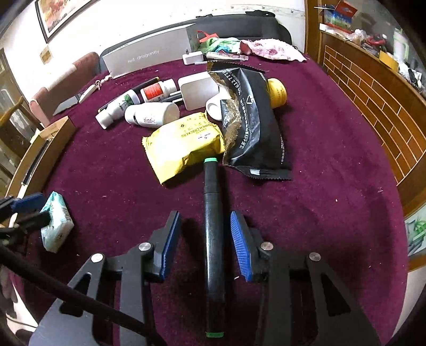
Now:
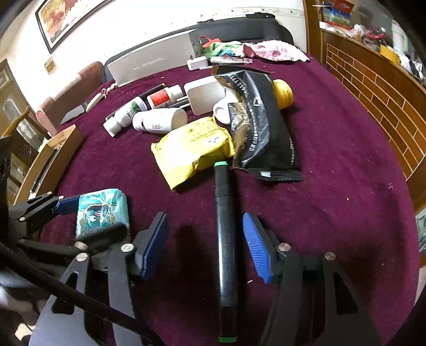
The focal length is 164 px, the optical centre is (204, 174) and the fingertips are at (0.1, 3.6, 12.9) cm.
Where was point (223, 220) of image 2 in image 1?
[211, 217]
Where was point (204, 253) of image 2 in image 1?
[191, 249]
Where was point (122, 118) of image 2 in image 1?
[115, 111]
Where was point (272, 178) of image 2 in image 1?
[261, 177]
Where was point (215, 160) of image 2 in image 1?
[205, 156]
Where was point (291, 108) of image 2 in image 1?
[284, 107]
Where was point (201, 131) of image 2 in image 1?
[192, 127]
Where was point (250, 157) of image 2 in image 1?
[240, 154]
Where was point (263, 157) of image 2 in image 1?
[253, 155]
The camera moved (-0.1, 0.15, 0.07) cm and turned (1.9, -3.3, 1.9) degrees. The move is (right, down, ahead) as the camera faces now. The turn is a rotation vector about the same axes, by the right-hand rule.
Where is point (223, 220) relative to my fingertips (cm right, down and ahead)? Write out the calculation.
In image 1: (211, 217)
Lens distortion: small
With the camera's turn undone = (211, 217) rotated by (-1.9, 3.3, -1.9) degrees = (222, 223)
Disparity in y = 223 - 220 = 3 px, too small to triangulate
Depth by eye ≈ 11.5 cm
Right of the camera = (x - centre x) · depth / focal length = (223 - 204) · 11.5 / 164 = 1.3 cm
Down from the camera = (y - centre y) · depth / focal length = (220 - 174) · 11.5 / 164 = 3.2 cm
Offset = (right, down, depth) - fingertips = (1.3, 3.2, 11.5) - (0.1, 3.6, 12.9) = (1.2, -0.4, -1.4) cm
Between the fingers? yes
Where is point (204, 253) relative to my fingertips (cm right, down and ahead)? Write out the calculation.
In image 1: (191, 249)
Lens distortion: small
With the camera's turn undone = (191, 249) rotated by (-1.9, 3.3, -1.9) degrees = (203, 256)
Disparity in y = 256 - 253 = 3 px, too small to triangulate
Depth by eye ≈ 11.4 cm
Right of the camera ≈ 0.0 cm
Down from the camera ≈ 6.0 cm
Offset = (right, down, depth) - fingertips = (0.0, 6.0, 11.4) - (0.1, 3.6, 12.9) = (-0.1, 2.4, -1.5) cm
Between the fingers? no
